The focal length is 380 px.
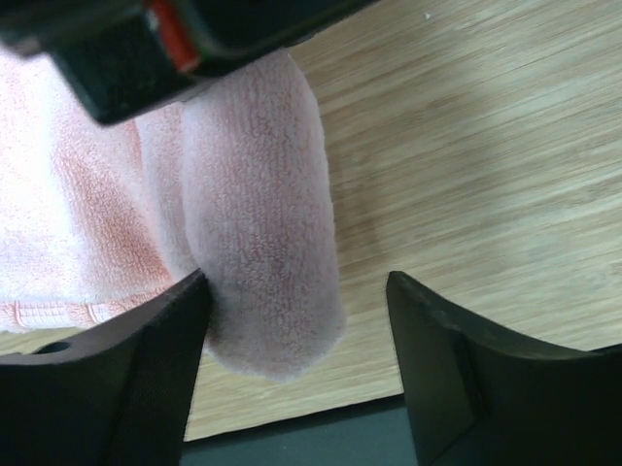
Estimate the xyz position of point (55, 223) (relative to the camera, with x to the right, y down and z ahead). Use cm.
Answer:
(-10.9, -0.5, 16.1)

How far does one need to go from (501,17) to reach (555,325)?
12.2cm

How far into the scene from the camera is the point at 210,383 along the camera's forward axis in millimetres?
191

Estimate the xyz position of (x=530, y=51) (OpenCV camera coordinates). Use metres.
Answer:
(0.079, -0.066, 0.136)

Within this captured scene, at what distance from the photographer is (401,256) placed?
0.160m

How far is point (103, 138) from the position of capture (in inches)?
5.90

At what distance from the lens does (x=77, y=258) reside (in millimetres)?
160

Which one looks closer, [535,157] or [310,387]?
[535,157]

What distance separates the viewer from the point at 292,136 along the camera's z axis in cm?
11.3

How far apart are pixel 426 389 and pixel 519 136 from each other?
10.0 cm

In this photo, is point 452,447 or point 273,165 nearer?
point 452,447

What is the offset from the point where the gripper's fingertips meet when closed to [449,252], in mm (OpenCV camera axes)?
(60, -11, 7)

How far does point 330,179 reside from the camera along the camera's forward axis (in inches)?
6.22

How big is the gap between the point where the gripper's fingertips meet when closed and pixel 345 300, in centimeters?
2.9

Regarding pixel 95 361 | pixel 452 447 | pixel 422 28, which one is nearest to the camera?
pixel 95 361

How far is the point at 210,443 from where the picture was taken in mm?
199

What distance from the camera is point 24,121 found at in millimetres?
158

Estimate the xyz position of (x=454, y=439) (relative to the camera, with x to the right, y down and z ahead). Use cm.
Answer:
(3.3, 4.7, 8.7)

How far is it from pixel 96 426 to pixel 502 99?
6.15 inches

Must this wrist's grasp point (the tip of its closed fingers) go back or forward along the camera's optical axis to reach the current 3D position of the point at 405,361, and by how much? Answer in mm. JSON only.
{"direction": "back", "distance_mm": 23}

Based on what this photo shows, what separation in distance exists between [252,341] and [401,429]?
93 millimetres

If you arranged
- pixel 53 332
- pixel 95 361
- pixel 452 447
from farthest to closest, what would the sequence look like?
pixel 53 332, pixel 452 447, pixel 95 361

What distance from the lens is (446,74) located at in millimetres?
142

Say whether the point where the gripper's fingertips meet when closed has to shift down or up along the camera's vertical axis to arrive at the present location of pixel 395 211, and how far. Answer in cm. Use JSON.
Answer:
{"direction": "up", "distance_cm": 2.8}

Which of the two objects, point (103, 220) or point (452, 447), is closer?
point (452, 447)

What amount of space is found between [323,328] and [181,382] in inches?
1.90
